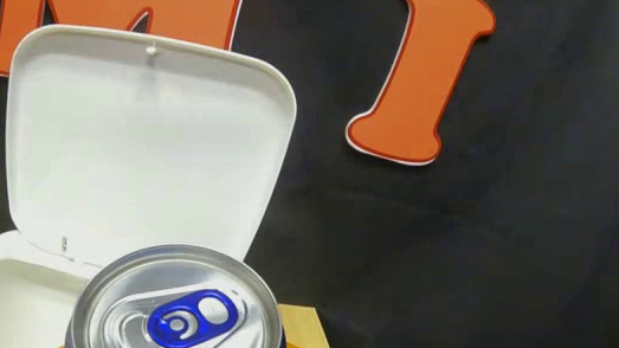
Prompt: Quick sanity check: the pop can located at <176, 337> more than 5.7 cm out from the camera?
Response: yes

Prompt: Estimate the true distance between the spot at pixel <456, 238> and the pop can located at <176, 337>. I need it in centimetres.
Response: 57.7 cm

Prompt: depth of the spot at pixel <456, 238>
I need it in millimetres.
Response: 591 mm

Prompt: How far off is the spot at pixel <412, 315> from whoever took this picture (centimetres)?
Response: 62.7 cm

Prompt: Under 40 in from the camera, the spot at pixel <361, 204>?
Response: yes

